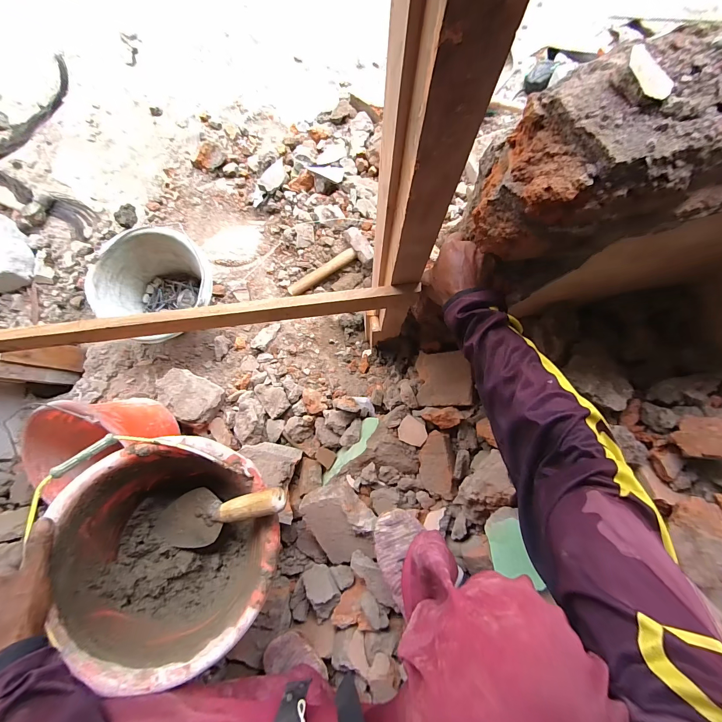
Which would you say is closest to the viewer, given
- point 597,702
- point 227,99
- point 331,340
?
point 597,702

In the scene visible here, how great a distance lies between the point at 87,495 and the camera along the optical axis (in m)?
0.438

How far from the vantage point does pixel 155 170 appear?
3.296ft

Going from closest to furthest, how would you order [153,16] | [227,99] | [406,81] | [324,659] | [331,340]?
[406,81] → [324,659] → [331,340] → [227,99] → [153,16]

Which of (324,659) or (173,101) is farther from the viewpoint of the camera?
(173,101)

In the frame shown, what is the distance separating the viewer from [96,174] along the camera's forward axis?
100.7 centimetres

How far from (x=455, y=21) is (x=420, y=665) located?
339mm

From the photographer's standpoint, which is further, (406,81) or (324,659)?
(324,659)

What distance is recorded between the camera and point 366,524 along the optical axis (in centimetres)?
61.2

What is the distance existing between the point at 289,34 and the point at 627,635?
6.614 feet

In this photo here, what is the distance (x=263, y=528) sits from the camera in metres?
0.492

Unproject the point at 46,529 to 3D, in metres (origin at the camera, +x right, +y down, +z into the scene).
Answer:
(-0.383, 0.204, 0.390)

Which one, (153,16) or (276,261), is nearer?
(276,261)

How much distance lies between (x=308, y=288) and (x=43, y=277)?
2.533 feet

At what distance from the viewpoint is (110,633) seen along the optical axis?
16.77 inches

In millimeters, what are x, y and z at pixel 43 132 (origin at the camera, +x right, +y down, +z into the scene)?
(-1049, -755, 1058)

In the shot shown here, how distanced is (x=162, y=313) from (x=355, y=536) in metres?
0.525

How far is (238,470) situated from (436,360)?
1.359 ft

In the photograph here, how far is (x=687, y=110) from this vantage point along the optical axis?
9.75 inches

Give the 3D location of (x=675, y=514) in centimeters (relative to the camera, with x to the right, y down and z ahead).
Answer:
(39.5, 19.3, 40.3)

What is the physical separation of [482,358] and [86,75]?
1922 millimetres

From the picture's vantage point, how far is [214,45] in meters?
1.328

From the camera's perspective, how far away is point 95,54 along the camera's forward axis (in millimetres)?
1326
